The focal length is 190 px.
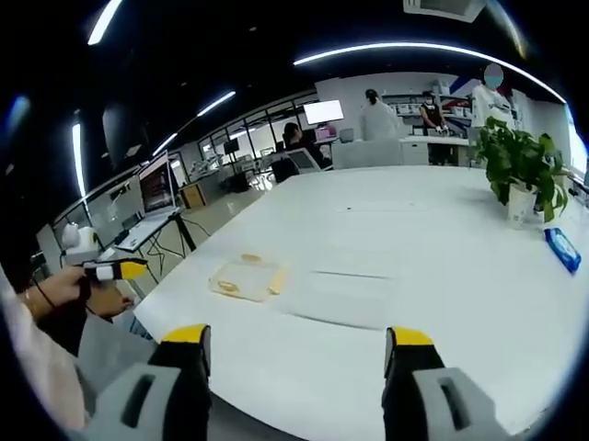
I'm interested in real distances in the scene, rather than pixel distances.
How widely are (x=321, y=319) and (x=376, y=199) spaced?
0.485m

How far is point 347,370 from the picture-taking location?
198mm

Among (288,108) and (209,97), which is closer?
(209,97)

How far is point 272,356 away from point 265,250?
1.011ft

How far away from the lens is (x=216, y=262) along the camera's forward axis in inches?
20.65

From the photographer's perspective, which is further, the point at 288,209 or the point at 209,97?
the point at 209,97

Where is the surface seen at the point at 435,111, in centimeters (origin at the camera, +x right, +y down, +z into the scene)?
(274.5, -243.3, 247.6)

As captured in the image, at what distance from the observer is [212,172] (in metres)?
4.720

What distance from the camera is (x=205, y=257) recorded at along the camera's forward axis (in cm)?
56.9

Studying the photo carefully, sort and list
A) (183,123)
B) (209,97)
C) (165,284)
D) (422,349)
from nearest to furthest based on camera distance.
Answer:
(422,349) → (165,284) → (209,97) → (183,123)

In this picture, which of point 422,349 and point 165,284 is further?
point 165,284

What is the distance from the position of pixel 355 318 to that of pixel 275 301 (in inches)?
5.90

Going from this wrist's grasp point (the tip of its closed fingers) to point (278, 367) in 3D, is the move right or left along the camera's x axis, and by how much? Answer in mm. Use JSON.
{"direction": "left", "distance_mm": 36}

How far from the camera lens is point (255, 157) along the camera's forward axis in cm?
521.7

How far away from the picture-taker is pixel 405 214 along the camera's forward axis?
1.607ft

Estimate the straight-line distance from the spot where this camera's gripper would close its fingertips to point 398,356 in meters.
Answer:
0.069

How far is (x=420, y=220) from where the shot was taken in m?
0.442

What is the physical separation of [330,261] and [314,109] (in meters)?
2.818

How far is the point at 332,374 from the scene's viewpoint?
7.84 inches

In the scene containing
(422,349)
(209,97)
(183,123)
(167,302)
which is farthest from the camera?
(183,123)

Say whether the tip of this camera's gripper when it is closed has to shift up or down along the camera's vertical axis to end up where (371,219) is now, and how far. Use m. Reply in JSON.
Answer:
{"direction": "up", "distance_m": 0.100}

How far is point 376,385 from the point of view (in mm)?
167

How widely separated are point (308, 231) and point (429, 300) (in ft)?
1.209

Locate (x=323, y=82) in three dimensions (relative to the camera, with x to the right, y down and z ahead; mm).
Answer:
(671, -3756, 3631)

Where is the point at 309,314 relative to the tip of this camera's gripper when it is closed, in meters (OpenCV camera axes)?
(0.011, 0.076, 0.172)

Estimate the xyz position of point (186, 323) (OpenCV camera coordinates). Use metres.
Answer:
(-0.232, 0.188, 0.332)

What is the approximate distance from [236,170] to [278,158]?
133.5 centimetres
